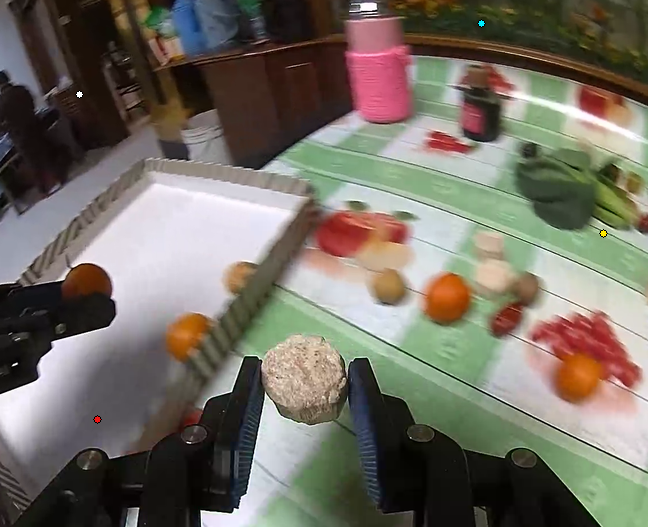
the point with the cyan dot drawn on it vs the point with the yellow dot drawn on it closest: The point with the yellow dot drawn on it
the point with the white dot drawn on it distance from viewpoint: 2631 millimeters
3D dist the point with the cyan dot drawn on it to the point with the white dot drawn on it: 3566 millimeters
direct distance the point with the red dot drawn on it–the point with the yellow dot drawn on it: 438 millimeters
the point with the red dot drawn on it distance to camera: 186 millimeters
